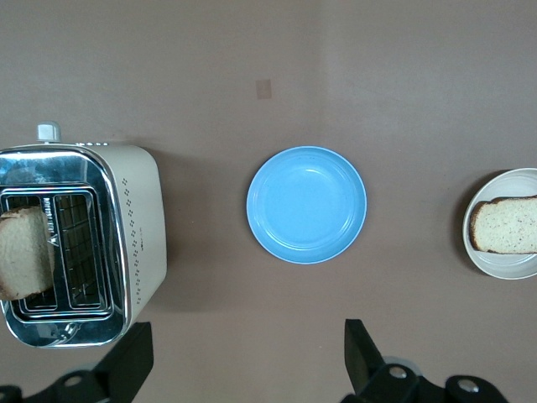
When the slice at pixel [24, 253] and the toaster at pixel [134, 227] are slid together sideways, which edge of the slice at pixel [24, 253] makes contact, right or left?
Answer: right
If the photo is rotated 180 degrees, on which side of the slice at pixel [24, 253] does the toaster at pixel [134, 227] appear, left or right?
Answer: left
